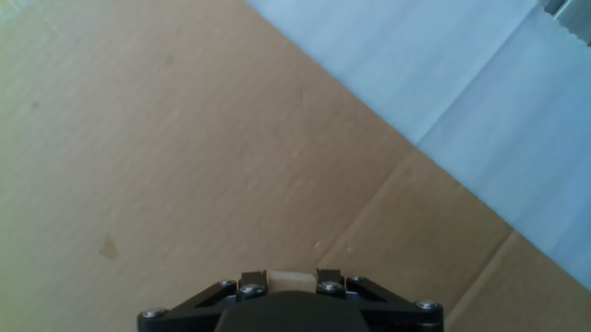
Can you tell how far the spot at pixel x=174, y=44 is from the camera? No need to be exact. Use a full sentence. In camera coordinates, the spot at pixel x=174, y=44 has a depth of 0.29 m.
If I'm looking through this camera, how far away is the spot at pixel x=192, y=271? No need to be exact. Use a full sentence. The camera is separated from the spot at pixel x=192, y=271 by 0.28 m.
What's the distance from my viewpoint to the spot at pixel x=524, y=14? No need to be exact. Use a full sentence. The spot at pixel x=524, y=14 appears at a camera distance of 0.30 m.
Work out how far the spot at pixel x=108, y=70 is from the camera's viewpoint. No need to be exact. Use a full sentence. Looking through the camera, the spot at pixel x=108, y=70 is about 0.29 m away.
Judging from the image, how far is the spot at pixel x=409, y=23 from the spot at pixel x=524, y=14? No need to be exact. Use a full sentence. A string stretched from the spot at pixel x=409, y=23 to the spot at pixel x=524, y=14 would measure 0.08 m.
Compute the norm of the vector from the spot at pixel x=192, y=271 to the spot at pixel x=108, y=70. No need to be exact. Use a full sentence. As the crow flies, the spot at pixel x=192, y=271 to the spot at pixel x=108, y=70 is 0.15 m.
